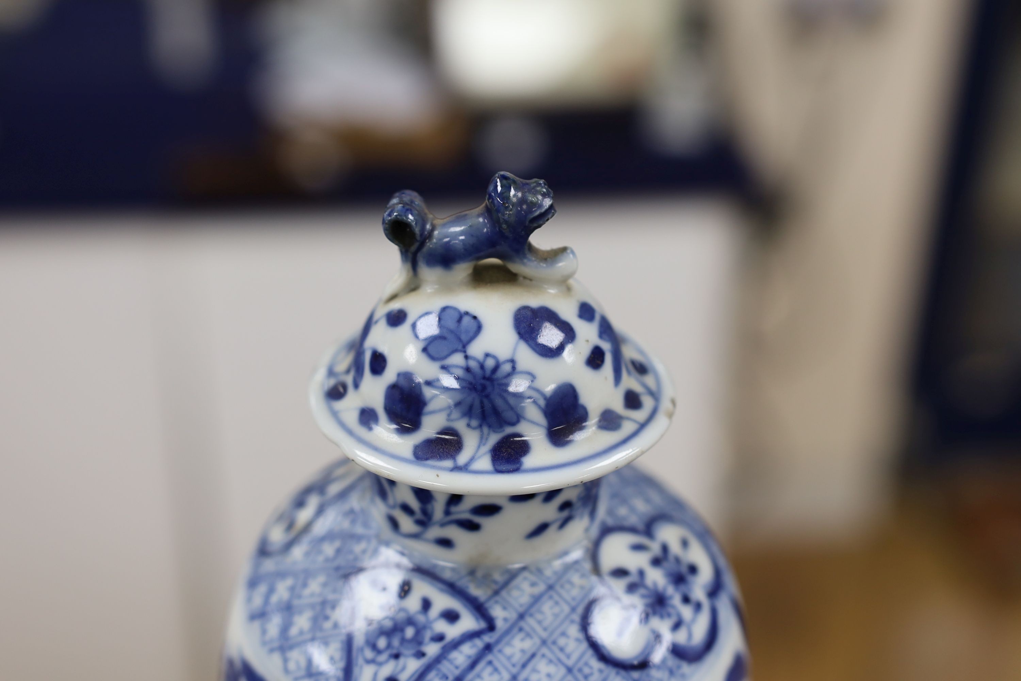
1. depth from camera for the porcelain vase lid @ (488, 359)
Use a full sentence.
Relative to the camera, the porcelain vase lid @ (488, 359) sits at a depth of 36.1 cm.
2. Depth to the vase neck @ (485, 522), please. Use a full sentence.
The distance from the camera to the vase neck @ (485, 522) is 37.8 cm.
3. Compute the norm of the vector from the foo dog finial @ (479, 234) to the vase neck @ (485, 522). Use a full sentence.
Taking depth into account, the foo dog finial @ (479, 234) and the vase neck @ (485, 522) are 7.9 cm apart.
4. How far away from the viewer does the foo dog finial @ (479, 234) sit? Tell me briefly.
The depth of the foo dog finial @ (479, 234) is 35.9 cm.
